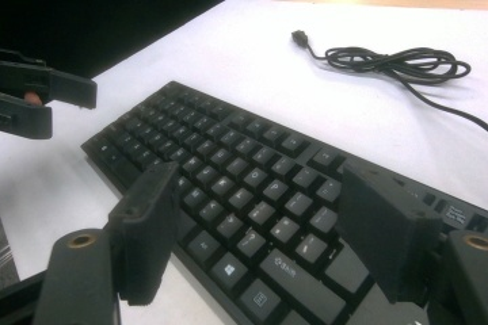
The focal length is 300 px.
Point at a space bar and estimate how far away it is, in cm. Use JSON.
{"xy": [321, 304], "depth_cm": 14.1}
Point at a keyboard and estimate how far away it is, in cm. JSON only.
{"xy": [262, 248], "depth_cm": 16.9}
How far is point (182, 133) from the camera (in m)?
0.266
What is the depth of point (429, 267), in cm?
6.5
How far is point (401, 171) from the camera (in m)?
0.205
